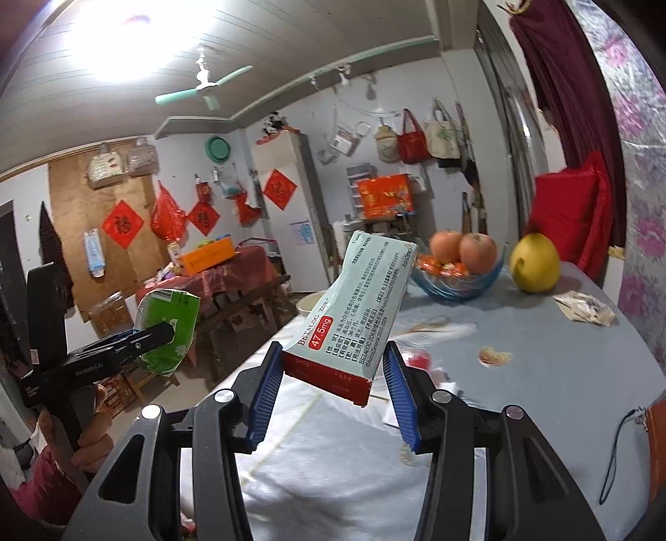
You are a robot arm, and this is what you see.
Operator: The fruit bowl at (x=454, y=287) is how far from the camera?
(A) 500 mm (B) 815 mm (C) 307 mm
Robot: (A) 500 mm
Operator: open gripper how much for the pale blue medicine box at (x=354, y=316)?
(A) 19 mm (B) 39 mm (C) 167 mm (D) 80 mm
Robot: (B) 39 mm
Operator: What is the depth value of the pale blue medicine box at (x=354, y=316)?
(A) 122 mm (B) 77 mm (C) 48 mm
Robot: (A) 122 mm
